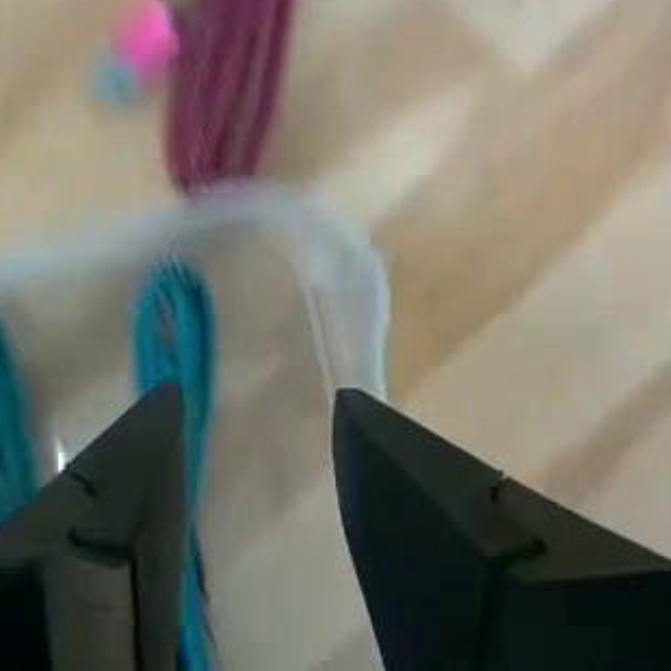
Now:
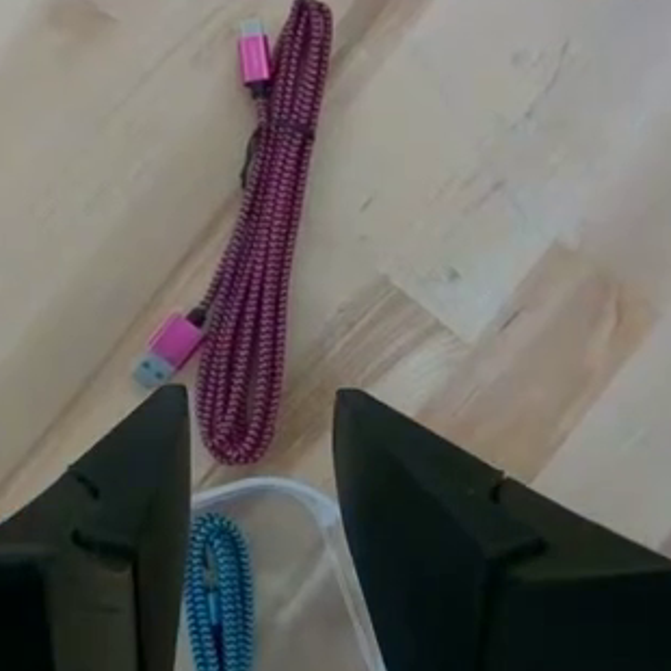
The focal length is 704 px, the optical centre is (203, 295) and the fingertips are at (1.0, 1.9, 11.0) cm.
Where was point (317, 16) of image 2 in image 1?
out of view
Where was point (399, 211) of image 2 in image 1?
out of view
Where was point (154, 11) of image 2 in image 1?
out of view
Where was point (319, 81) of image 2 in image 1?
out of view
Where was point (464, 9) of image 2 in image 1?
out of view
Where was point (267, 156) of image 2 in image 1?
out of view
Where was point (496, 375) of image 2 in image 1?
[550, 115]
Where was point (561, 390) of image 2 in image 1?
[624, 140]
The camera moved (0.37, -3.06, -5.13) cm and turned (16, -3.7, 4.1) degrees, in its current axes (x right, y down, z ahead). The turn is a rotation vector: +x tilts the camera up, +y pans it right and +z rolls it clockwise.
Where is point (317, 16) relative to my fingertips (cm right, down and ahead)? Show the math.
In image 1: out of view, so can't triangulate
Estimated depth ≈ 25.8 cm
Right of the camera = (x − centre x) × depth / focal length = (317 − 203) × 25.8 / 704 = 4.2 cm
Down from the camera = (y − centre y) × depth / focal length = (16 − 295) × 25.8 / 704 = -10.2 cm
From the fingertips = (right, down, depth) − fingertips = (4.2, -10.2, 25.8) − (1.0, 1.9, 11.0) = (3.2, -12.1, 14.8) cm
Between the fingers? no
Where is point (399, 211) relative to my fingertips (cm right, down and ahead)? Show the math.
In image 1: out of view, so can't triangulate
Estimated depth ≈ 25.7 cm
Right of the camera = (x − centre x) × depth / focal length = (399 − 203) × 25.7 / 704 = 7.2 cm
Down from the camera = (y − centre y) × depth / focal length = (211 − 295) × 25.7 / 704 = -3.1 cm
From the fingertips = (right, down, depth) − fingertips = (7.2, -3.1, 25.7) − (1.0, 1.9, 11.0) = (6.2, -5.0, 14.7) cm
Between the fingers? no
